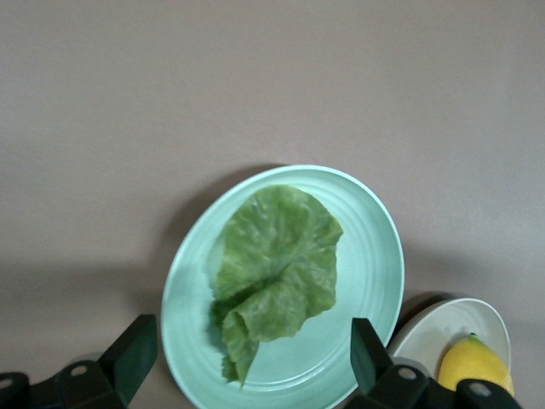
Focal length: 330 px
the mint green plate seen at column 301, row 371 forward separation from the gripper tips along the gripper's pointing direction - 10.0 centimetres
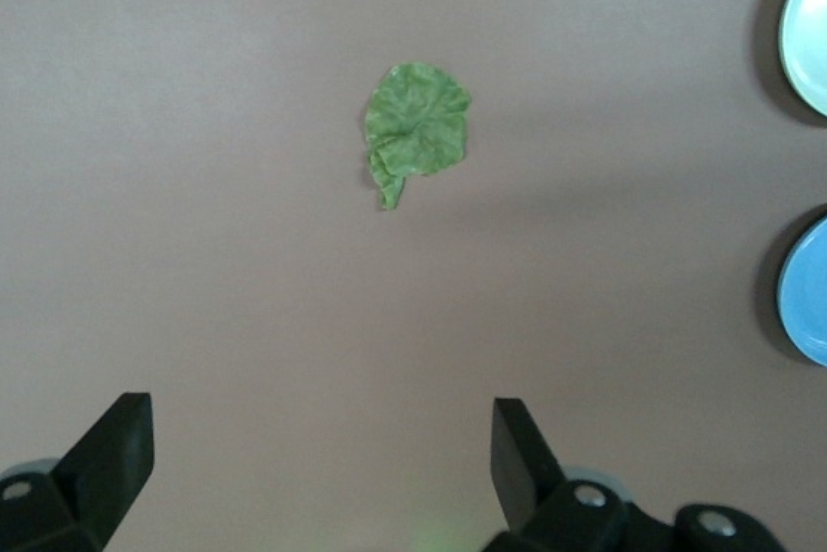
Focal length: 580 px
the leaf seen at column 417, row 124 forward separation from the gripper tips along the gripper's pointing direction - 42.9 centimetres
